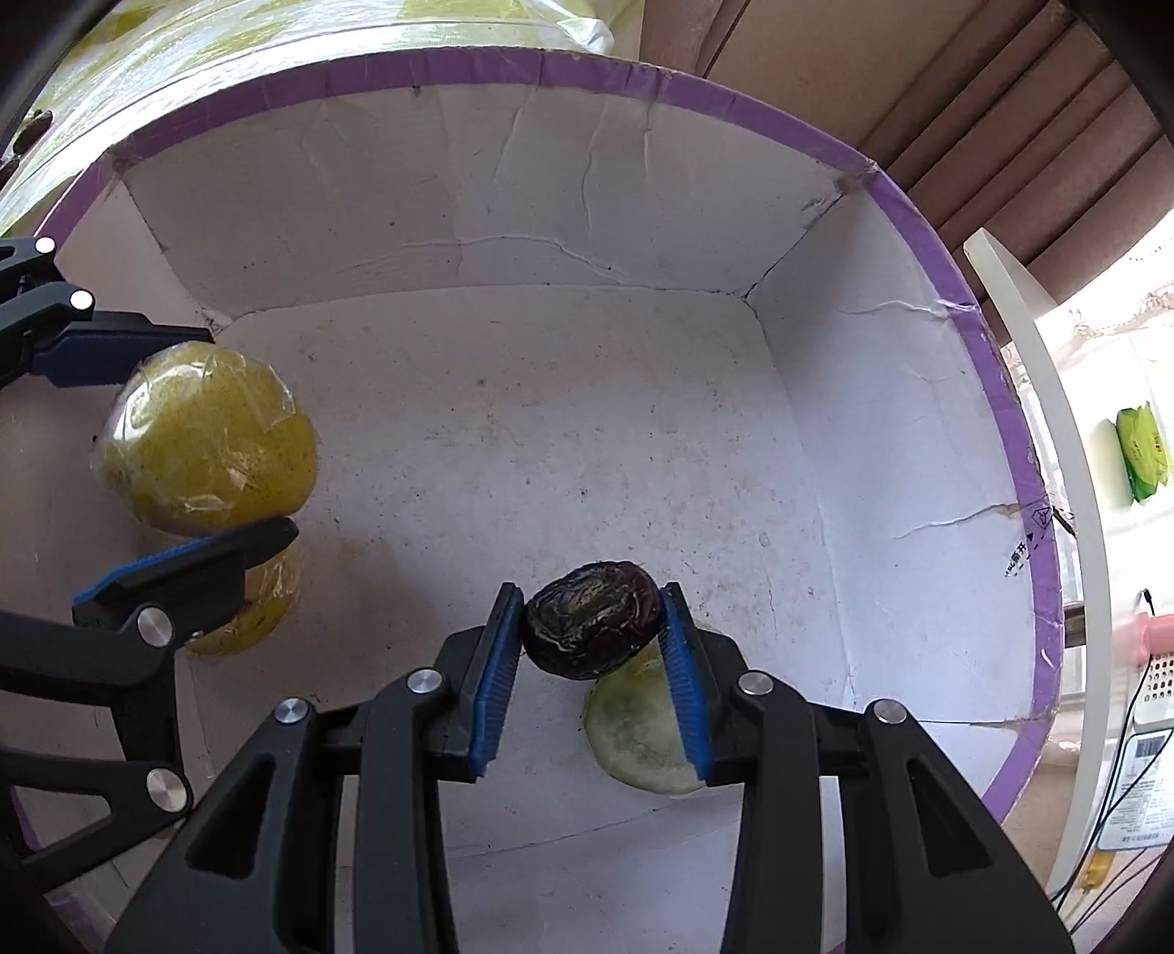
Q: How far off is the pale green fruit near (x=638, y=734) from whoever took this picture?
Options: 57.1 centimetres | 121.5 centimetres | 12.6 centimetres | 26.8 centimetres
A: 12.6 centimetres
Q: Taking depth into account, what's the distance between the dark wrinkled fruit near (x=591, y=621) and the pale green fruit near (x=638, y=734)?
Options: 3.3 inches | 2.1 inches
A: 2.1 inches
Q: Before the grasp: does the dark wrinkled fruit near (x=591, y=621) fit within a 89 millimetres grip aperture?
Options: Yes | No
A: Yes
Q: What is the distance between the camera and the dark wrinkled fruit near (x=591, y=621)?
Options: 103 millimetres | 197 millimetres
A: 103 millimetres
